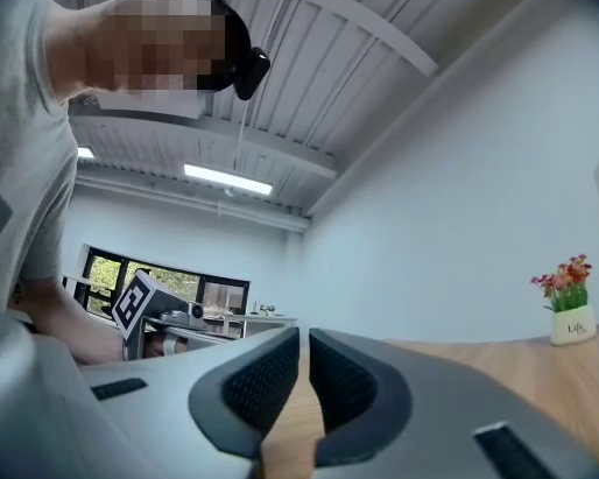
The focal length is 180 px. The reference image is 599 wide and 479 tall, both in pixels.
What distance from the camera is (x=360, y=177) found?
83.93 inches

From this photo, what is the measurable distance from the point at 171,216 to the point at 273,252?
95.56 inches

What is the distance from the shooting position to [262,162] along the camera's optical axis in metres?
2.77

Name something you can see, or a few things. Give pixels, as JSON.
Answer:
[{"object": "flowers", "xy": [565, 301]}]

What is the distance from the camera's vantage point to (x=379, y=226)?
169.8 cm

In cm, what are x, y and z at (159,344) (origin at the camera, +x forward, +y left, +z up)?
(13.7, 14.7, -10.9)

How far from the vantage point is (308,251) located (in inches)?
127.36

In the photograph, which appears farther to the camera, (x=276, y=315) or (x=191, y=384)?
(x=276, y=315)

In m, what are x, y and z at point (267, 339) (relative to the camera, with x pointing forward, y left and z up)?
(0.086, 0.017, -0.054)

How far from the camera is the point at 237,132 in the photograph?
205.3cm

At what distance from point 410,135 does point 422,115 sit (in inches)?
8.98

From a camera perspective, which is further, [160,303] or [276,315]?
[276,315]

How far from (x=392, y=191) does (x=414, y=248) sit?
0.64m

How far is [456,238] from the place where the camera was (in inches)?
37.19

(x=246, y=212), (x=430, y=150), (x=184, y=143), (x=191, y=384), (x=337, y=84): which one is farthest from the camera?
(x=246, y=212)

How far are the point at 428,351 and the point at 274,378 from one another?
25.24 inches

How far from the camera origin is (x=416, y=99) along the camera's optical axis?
3.983ft

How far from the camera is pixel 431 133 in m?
1.17
